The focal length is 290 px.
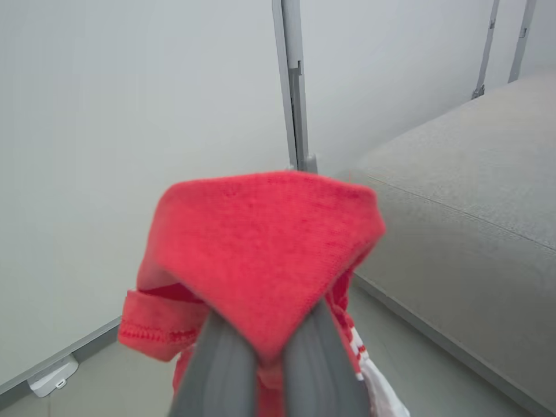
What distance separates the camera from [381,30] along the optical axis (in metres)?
0.800

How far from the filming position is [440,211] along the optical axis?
41.2 centimetres

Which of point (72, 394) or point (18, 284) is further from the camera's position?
point (72, 394)

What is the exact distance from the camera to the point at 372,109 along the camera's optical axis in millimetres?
916

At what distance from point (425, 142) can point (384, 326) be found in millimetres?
400

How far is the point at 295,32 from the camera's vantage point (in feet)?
2.111

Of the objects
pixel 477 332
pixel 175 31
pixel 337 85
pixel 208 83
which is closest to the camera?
pixel 477 332

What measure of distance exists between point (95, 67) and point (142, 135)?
13.1cm

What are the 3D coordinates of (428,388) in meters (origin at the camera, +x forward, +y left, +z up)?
(0.516, -0.277, -0.331)

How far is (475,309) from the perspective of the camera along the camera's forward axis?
39.7cm

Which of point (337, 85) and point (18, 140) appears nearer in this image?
point (18, 140)

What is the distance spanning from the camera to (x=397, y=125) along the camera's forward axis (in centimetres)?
104.1

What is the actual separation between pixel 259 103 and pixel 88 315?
1.993 feet

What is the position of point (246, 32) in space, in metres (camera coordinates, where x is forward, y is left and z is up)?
(0.573, 0.065, 0.370)

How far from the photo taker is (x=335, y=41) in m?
0.717

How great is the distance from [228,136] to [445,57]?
96.2 cm

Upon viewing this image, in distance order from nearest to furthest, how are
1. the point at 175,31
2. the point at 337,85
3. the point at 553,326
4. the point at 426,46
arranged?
the point at 553,326 → the point at 175,31 → the point at 337,85 → the point at 426,46

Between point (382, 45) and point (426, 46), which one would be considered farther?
point (426, 46)

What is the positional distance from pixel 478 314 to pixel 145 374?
64.7 cm

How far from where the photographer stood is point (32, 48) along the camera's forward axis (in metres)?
0.390

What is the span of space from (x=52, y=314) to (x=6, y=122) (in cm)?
37.6

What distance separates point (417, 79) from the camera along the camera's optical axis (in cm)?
100.0

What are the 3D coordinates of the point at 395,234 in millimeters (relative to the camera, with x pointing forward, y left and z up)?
(470, -196, -43)
